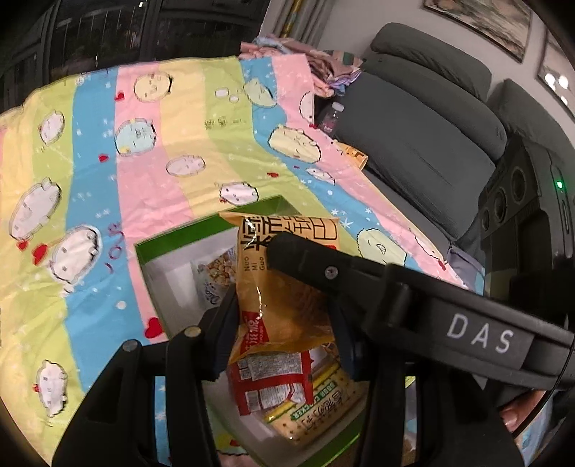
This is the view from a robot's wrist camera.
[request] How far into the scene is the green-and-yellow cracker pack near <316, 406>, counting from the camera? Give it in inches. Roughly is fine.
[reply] 7
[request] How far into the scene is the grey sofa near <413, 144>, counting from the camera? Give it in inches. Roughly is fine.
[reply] 23
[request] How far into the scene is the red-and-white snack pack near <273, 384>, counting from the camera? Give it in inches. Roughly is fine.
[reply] 7
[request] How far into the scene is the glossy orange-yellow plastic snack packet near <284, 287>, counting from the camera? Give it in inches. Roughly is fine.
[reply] 4
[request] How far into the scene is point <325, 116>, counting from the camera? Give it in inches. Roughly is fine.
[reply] 26
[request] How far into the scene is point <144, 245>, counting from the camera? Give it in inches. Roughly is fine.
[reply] 8
